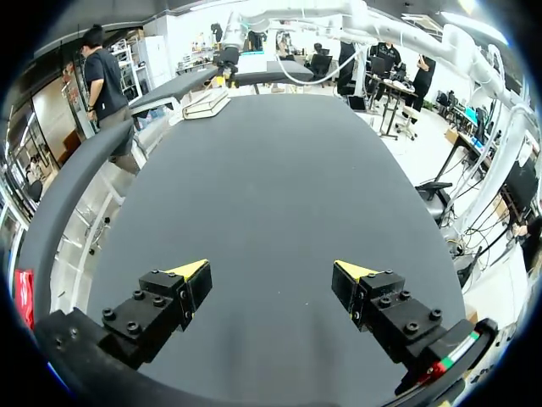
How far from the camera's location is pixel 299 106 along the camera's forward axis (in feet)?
2.03

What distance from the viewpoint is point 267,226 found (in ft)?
0.92

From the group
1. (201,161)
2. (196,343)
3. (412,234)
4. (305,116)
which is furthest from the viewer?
(305,116)

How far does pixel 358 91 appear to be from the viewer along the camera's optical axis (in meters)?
1.70

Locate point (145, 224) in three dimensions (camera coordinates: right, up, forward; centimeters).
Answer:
(-24.6, -4.4, 28.7)

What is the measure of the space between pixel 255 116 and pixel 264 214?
408 millimetres

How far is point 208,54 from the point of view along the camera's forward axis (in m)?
3.34

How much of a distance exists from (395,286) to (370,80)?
2615 millimetres

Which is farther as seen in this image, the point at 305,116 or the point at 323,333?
the point at 305,116

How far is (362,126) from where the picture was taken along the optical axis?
1.674ft

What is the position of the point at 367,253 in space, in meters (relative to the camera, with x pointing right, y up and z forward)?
(0.147, -0.078, 0.238)

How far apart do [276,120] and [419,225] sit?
490 mm

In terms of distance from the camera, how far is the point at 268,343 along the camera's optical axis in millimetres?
167

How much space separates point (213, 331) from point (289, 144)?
1.361ft

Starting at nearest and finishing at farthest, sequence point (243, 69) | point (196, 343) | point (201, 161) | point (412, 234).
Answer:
point (196, 343) < point (412, 234) < point (201, 161) < point (243, 69)

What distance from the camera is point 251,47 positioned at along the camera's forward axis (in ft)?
10.29

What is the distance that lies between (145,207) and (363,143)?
0.57 m

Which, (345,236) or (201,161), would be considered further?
(201,161)

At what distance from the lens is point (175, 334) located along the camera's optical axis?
16.6 centimetres

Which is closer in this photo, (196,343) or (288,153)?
(196,343)

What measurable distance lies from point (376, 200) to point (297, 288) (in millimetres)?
224

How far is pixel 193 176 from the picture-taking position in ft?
1.20

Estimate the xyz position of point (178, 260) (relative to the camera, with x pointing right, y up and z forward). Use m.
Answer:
(-0.144, -0.091, 0.242)
